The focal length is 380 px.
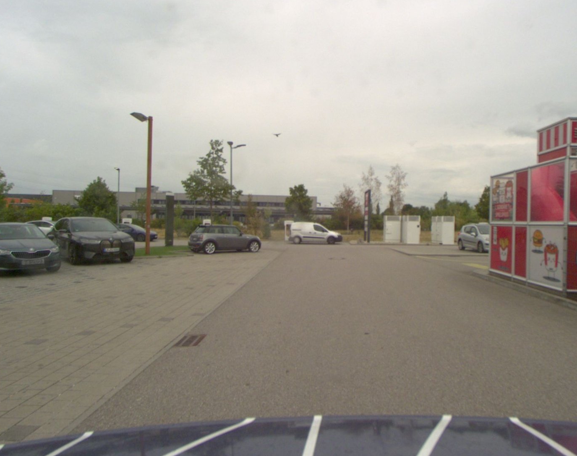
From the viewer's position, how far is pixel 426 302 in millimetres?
7523

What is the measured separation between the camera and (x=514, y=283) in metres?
8.20

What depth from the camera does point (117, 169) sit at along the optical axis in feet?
112

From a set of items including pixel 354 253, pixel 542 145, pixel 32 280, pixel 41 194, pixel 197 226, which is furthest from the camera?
pixel 41 194

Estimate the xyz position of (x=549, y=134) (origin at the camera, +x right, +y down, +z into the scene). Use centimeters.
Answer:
(641, -226, 882)

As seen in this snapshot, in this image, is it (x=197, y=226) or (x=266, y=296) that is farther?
(x=197, y=226)

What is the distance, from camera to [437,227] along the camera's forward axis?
3099 cm

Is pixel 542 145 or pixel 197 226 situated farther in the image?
pixel 197 226

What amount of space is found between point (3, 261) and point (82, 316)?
5.05m

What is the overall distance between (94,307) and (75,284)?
3.13 meters

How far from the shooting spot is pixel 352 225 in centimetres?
5715

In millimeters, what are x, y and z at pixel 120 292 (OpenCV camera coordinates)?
(-3907, 1526, 9372)

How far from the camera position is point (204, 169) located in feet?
71.3

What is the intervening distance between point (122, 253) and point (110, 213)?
25.0m

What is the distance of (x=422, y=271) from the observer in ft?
40.5

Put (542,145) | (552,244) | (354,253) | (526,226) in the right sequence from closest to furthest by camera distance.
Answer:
1. (552,244)
2. (526,226)
3. (542,145)
4. (354,253)

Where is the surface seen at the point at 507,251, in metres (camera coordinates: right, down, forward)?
(5.10, 0.55, 8.48)

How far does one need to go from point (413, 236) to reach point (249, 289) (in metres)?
23.0

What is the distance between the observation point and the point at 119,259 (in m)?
13.9

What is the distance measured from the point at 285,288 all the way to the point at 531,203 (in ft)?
19.6

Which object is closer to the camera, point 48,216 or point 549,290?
point 549,290

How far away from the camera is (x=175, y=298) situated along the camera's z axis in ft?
28.7

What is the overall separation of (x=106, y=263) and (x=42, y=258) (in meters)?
4.02
